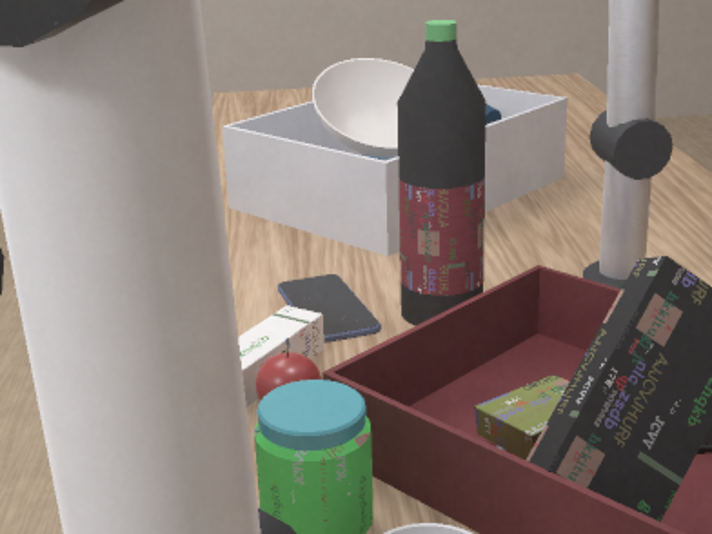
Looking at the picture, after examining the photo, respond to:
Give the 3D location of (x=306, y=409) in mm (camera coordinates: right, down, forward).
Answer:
(-36, 102, 735)

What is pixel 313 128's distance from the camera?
1.540m

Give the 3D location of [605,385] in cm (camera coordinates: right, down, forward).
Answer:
(17.1, 8.2, 71.6)

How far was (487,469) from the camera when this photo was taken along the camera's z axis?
29.02 inches

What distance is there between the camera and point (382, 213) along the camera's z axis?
1254mm

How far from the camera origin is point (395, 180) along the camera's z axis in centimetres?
124.5

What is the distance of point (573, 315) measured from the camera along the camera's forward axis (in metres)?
1.017

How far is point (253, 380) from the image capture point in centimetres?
94.1

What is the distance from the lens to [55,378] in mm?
351

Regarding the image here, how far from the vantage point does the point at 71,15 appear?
27.8cm

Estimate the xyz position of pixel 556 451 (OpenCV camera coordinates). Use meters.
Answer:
(0.136, 0.125, 0.707)

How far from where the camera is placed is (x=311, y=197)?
133.3 cm
